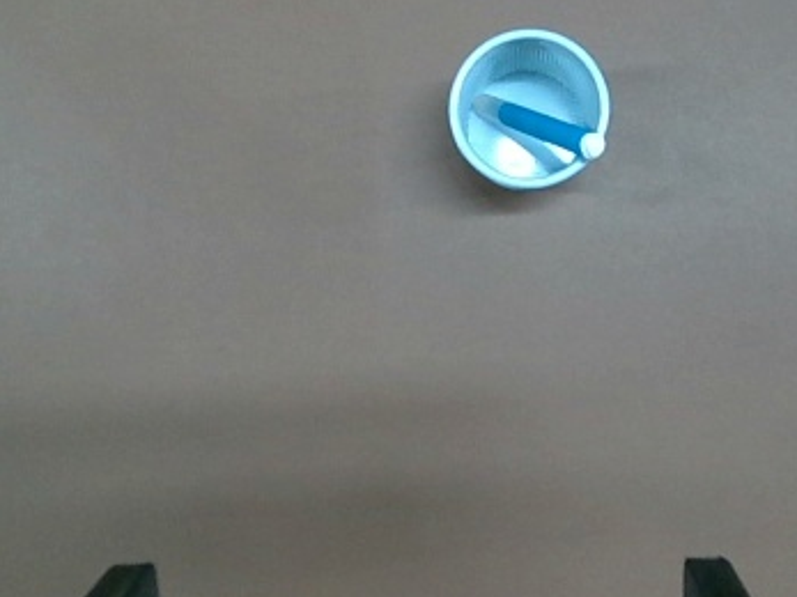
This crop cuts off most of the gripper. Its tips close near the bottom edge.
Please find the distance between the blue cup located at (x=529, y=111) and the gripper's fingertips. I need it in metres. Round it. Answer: About 0.40 metres.
